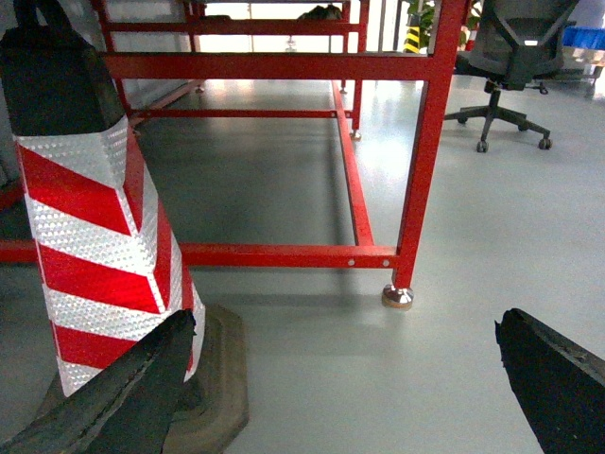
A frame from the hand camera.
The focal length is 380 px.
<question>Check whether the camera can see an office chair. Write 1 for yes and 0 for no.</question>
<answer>1</answer>
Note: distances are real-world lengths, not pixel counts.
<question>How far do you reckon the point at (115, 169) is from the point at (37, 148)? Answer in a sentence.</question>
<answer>The vector from the point at (115, 169) to the point at (37, 148) has a length of 86 mm.</answer>
